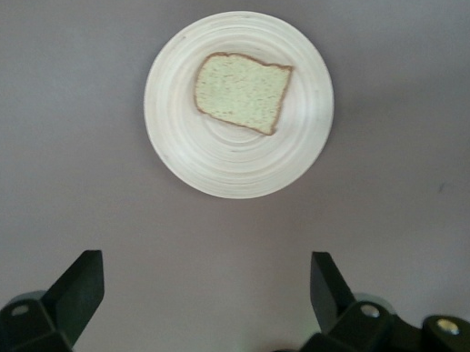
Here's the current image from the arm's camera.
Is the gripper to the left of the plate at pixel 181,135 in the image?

no

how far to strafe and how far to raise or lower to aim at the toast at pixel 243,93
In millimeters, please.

right: 32 / up: 101

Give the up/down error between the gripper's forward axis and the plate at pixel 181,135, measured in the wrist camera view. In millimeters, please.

up: 30

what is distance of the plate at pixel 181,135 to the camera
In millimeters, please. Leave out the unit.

593

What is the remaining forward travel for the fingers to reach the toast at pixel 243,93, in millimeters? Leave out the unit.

416

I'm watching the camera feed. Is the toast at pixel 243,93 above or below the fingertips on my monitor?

above

